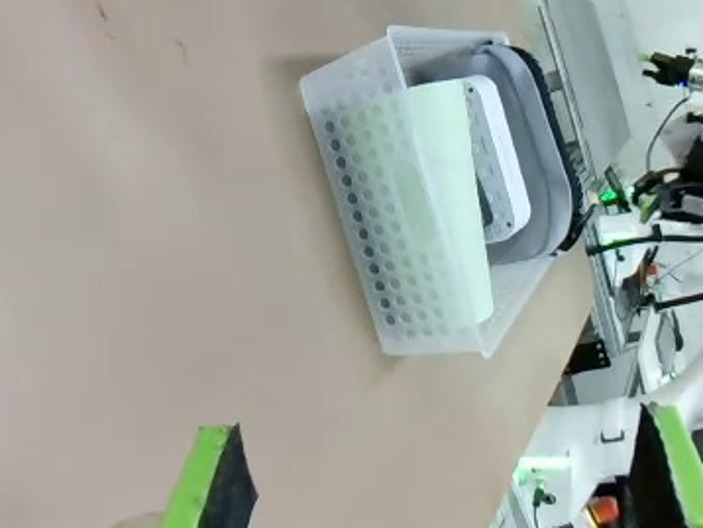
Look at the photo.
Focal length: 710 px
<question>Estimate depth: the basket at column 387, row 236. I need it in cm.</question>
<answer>44.6 cm, roughly.</answer>
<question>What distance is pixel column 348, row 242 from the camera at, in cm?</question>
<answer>I'd say 46.4 cm.</answer>
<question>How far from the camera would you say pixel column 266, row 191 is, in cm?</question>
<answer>Maybe 39.5 cm.</answer>
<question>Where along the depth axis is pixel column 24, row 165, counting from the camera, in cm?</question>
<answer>It's roughly 25.9 cm from the lens.</answer>
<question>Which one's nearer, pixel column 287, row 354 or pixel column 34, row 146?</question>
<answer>Pixel column 34, row 146 is nearer the lens.</answer>
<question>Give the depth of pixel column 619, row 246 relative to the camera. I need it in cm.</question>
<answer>Roughly 182.1 cm from the viewpoint.</answer>
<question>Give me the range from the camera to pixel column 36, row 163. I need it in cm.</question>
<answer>About 26.4 cm.</answer>
